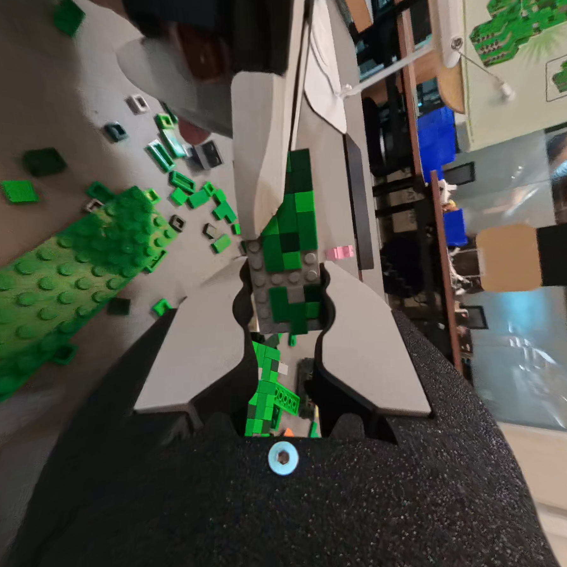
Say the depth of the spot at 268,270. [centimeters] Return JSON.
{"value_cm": 11.6}
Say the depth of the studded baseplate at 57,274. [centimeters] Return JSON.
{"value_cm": 10.2}
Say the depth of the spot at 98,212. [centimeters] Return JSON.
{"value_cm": 11.6}
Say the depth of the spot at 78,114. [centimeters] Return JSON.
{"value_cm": 11.9}
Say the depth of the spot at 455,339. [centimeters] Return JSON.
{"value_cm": 142.1}
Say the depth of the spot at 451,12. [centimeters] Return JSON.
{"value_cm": 27.6}
